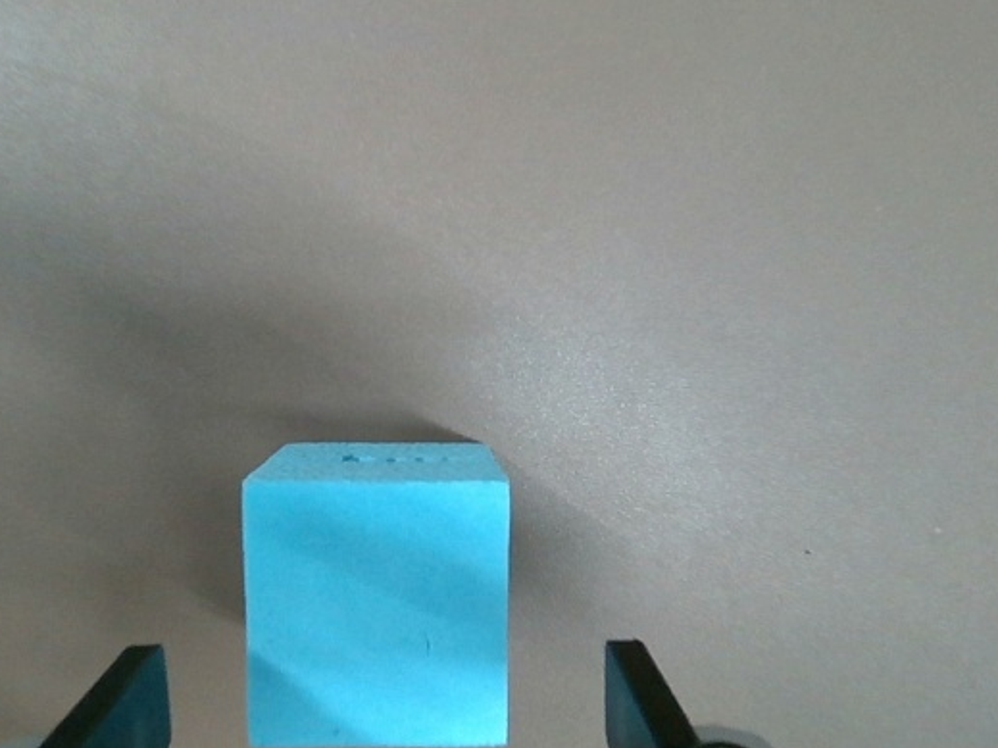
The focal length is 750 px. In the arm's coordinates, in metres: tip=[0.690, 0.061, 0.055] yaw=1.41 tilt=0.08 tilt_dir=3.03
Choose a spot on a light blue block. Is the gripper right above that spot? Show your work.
Light blue block: at (375, 543)
Where the gripper would land: (388, 654)
Error right in the image ≈ -0.003 m
Error up in the image ≈ 0.025 m
Image right, in the arm's axes = (cos(yaw), sin(yaw)) = (cos(1.41), sin(1.41)) = (0.160, 0.987)
Image up, in the arm's axes = (-sin(yaw), cos(yaw)) = (-0.987, 0.160)
Move = error right × image right + error up × image up = -0.003 × (0.160, 0.987) + 0.025 × (-0.987, 0.160) = (-0.025, 0.001) m
Target = tip + move = (0.690, 0.061) + (-0.025, 0.001) = (0.665, 0.062) m
Distance to move = √((-0.025)² + 0.001²) = 0.025 m
Lined up (within 0.02 m)? 0.025 ≥ 0.02, so no
